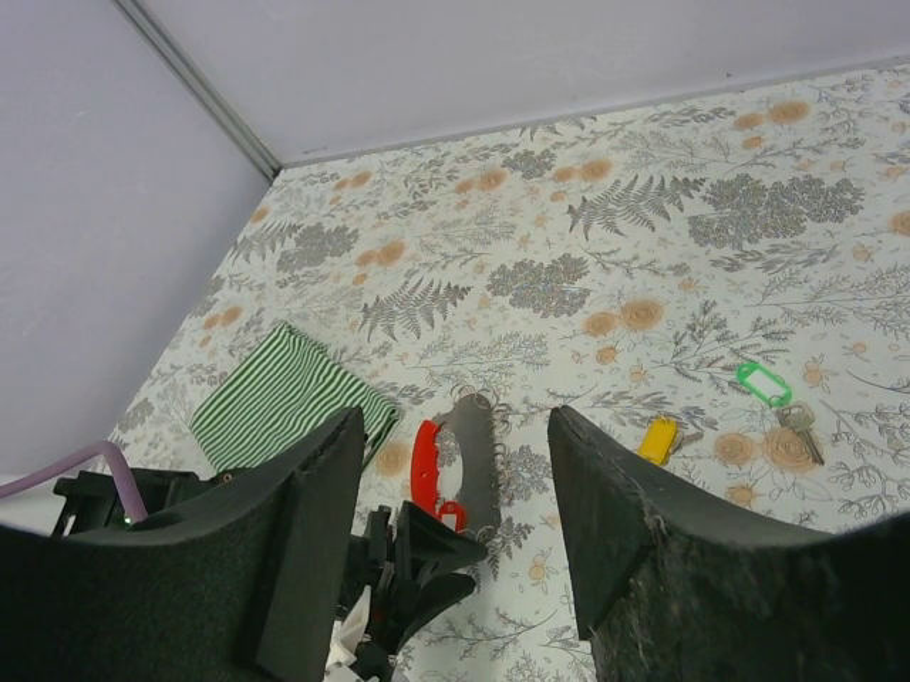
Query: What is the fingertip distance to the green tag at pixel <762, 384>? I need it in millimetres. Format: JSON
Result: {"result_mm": 397}
